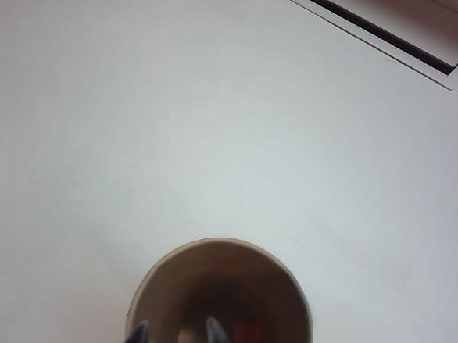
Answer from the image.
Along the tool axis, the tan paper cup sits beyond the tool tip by 8.3 cm.
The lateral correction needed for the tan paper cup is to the right.
